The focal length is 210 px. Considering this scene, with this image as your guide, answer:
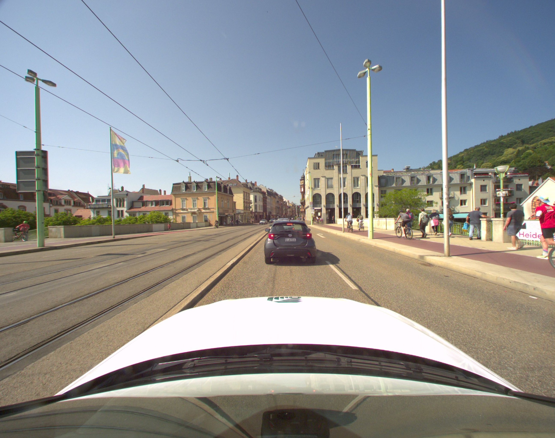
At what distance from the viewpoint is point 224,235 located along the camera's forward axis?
2007 centimetres

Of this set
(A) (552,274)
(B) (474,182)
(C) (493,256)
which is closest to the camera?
(A) (552,274)

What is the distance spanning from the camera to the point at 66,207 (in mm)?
72153

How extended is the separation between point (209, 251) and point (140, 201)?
175ft

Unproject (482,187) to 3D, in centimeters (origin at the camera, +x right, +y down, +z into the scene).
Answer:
(4048, -596, 4187)

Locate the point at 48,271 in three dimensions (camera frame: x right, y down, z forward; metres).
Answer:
(-7.13, 1.63, 6.35)

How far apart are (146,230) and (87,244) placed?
13570 mm

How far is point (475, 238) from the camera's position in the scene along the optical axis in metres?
10.9

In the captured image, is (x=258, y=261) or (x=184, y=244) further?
(x=184, y=244)

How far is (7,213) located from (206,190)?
46.2 m

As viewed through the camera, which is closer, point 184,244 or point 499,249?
point 499,249

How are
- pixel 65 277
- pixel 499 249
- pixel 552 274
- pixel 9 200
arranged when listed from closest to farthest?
pixel 552 274
pixel 65 277
pixel 499 249
pixel 9 200

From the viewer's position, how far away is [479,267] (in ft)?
17.8

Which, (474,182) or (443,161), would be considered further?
(474,182)

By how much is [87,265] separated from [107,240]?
12833 millimetres

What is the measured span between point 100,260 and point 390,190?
49.1m

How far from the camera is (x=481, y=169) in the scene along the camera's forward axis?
45500mm

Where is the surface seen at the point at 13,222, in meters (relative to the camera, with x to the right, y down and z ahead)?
(-52.67, 0.82, 40.79)

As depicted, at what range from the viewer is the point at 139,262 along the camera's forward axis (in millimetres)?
7235

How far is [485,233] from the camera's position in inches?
402

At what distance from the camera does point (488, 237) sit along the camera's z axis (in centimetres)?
1015

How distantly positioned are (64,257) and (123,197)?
51.6 metres

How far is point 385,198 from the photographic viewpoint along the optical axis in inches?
1508
